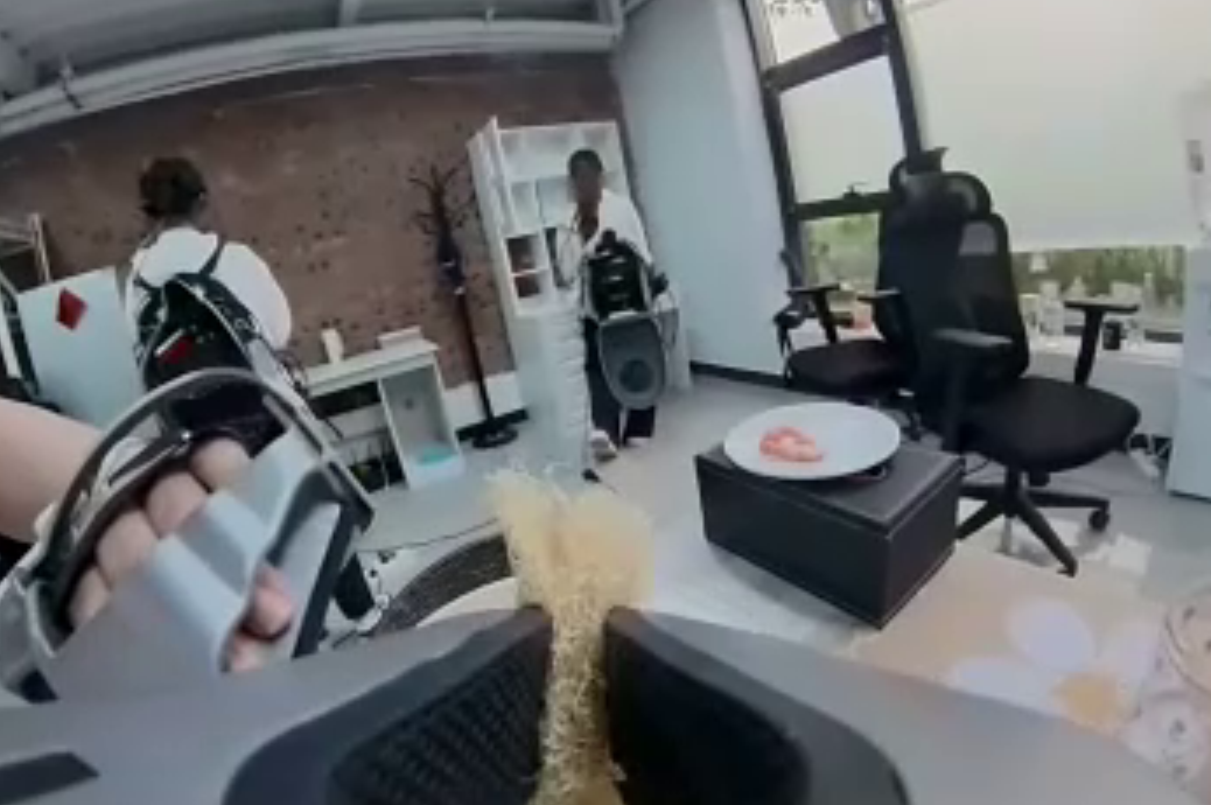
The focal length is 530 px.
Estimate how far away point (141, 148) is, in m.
2.385
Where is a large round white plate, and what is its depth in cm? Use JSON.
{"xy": [859, 439], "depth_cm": 42.5}
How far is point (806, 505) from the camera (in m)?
0.383
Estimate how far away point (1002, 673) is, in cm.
26.0
